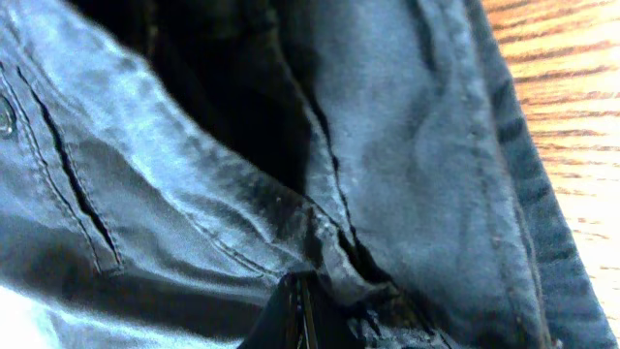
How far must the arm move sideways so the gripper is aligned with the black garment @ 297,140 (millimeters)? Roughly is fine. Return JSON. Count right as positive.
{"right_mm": -2}
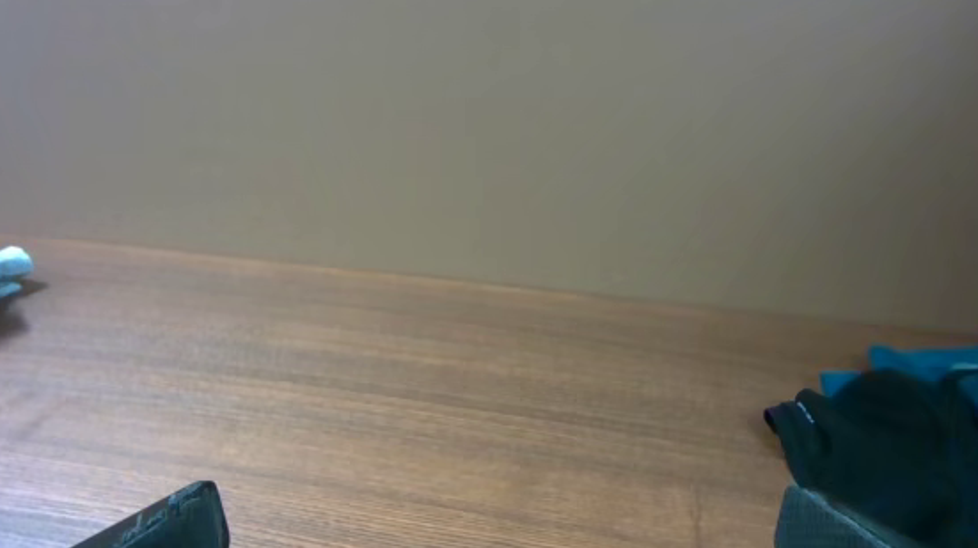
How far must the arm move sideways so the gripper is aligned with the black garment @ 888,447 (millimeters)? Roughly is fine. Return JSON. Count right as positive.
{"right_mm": 253}
